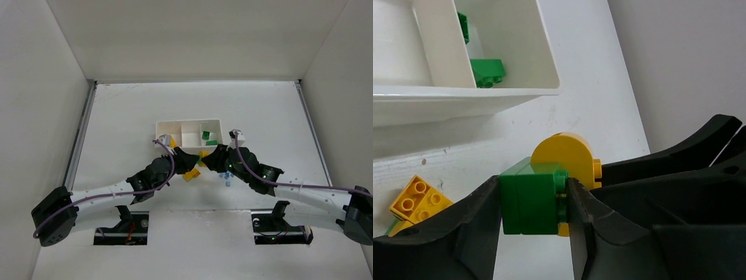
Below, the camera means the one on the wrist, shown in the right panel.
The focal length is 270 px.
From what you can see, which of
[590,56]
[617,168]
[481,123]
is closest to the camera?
[617,168]

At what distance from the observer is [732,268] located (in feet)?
0.102

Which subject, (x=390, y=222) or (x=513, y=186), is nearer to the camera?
(x=513, y=186)

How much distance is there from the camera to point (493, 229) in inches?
4.28

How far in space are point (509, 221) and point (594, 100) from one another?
42.4 centimetres

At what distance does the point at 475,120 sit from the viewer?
301 millimetres

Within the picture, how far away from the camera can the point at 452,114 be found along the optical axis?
0.248 meters

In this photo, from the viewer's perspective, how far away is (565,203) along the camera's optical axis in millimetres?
139

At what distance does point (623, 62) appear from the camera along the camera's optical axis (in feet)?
2.292

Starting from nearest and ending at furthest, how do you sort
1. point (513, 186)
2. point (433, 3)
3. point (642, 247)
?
point (642, 247), point (513, 186), point (433, 3)

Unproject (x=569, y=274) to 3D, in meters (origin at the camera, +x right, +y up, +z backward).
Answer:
(0.013, -0.181, -0.354)

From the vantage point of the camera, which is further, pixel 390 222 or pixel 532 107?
pixel 532 107

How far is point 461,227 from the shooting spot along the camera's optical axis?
3.00 inches

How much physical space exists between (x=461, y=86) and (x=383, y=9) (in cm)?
10.6

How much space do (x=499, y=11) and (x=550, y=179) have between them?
0.248m

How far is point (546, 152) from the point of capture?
0.534 ft

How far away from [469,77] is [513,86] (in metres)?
0.085

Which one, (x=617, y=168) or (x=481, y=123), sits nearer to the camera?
(x=617, y=168)

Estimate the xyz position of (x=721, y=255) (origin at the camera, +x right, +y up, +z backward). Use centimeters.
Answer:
(2.0, -1.4, -3.2)

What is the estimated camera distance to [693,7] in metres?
0.642

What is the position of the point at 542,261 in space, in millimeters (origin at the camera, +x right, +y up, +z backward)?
(-20, -149, -324)

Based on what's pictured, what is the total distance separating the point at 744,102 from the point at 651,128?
0.208 m

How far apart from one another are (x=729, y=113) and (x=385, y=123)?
0.661 meters
